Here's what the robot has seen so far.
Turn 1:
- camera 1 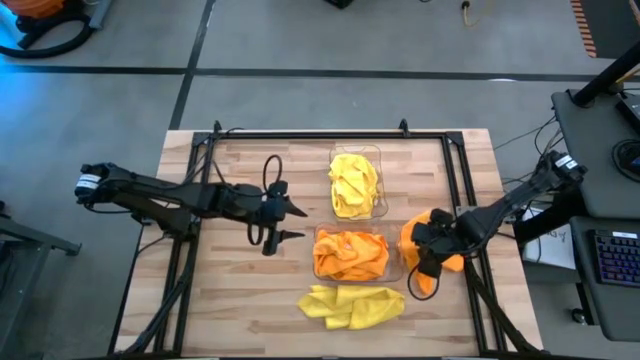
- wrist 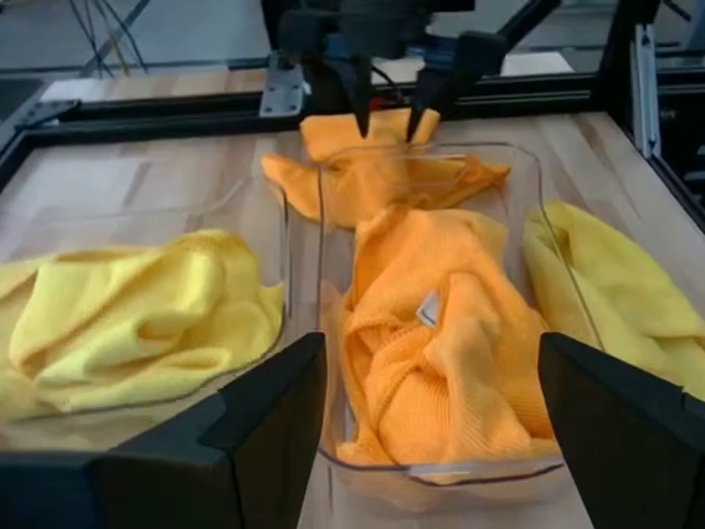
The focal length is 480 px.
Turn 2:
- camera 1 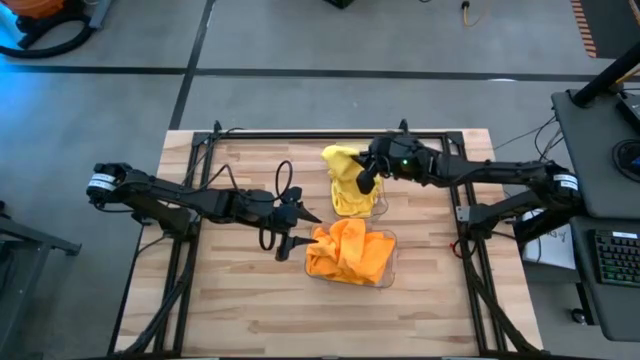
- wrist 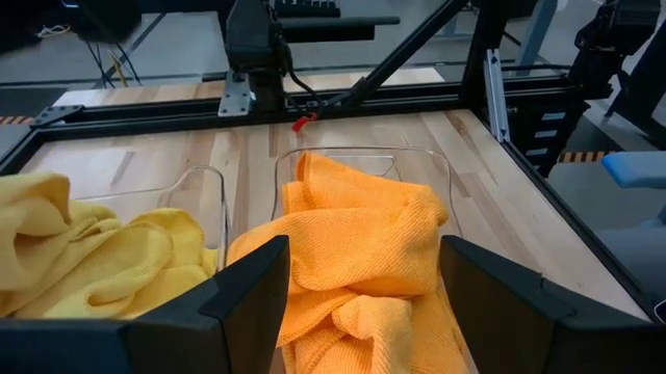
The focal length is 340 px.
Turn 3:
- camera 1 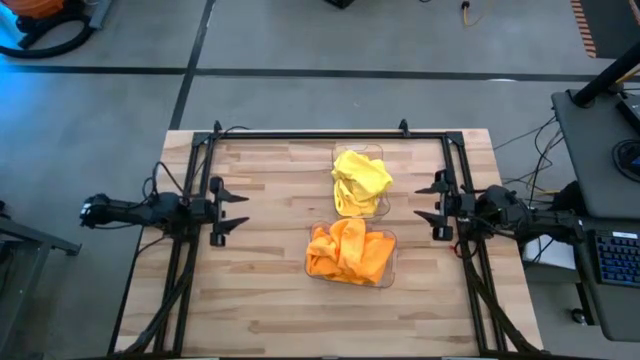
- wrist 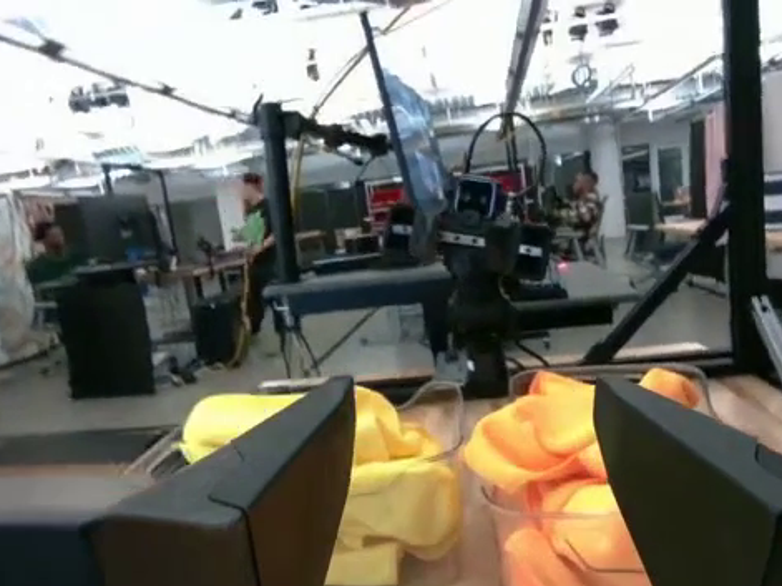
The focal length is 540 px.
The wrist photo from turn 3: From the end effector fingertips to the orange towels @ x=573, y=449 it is 283mm.
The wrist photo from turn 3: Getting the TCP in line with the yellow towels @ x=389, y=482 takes 37mm left and 179mm down.
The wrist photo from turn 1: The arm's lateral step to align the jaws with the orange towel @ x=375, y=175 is 27mm left.
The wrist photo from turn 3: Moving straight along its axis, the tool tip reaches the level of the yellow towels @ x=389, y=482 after 201mm.
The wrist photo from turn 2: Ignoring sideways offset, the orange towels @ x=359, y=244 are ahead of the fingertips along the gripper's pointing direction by 120mm.
